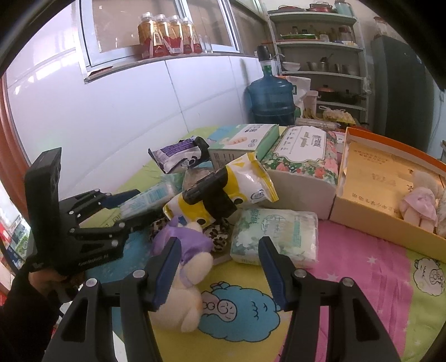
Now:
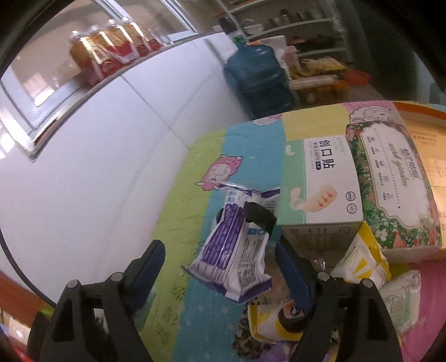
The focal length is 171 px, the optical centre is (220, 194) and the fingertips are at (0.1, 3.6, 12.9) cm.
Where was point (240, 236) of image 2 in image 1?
[186, 150]
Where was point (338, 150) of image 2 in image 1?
[263, 127]
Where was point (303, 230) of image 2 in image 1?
[221, 156]
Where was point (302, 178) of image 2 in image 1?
[233, 134]
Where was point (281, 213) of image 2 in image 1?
[212, 145]
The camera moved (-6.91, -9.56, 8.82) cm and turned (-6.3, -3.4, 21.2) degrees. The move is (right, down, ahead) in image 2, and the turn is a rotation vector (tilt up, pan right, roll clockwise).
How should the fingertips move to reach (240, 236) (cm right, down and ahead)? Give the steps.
Same point in image 1: (186, 150)
Lens distortion: small
Corrected for the turn = (186, 150) rotated by (6.3, 3.4, -21.2) degrees = (178, 144)
Disparity in y = 144 − 236 = -92 px
Pixels from centre = 144 − 194 = -50 px
Depth = (focal length × move down − pixels from centre × move ahead) / disparity = (171 × (-9.56) − (-50) × 8.82) / (-92) = (-1634.76 − (-441)) / (-92) = -1193.76 / (-92) = 13.0 cm
Right of the camera = (x − centre x) × depth / focal length = (240 − 220) × 13.0 / 171 = 1.5 cm
Down from the camera = (y − centre y) × depth / focal length = (236 − 194) × 13.0 / 171 = 3.2 cm
Offset = (right, down, depth) − fingertips = (1.5, 3.2, 13.0) − (0.1, 3.6, 12.9) = (1.4, -0.4, 0.1) cm
Would the fingertips close on that exact spot? yes
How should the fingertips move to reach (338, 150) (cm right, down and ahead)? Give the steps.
Same point in image 1: (263, 127)
Lens distortion: too large to triangulate
Depth ≈ 11.4 cm
Right of the camera ≈ 9.8 cm
Down from the camera ≈ -3.6 cm
Offset = (right, down, depth) − fingertips = (9.8, -3.6, 11.4) − (0.1, 3.6, 12.9) = (9.7, -7.2, -1.5) cm
Would the fingertips close on that exact spot? no
